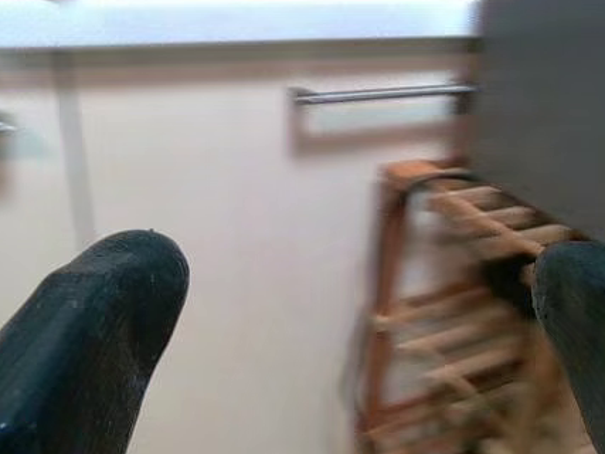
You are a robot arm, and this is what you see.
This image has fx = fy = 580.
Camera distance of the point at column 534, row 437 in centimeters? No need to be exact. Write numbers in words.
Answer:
forty-four centimetres
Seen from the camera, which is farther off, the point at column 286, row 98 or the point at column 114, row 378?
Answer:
the point at column 286, row 98
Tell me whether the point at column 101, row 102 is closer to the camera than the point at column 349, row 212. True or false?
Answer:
true
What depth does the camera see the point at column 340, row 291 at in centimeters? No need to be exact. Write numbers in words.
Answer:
sixty-four centimetres
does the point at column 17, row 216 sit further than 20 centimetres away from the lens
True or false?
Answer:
true
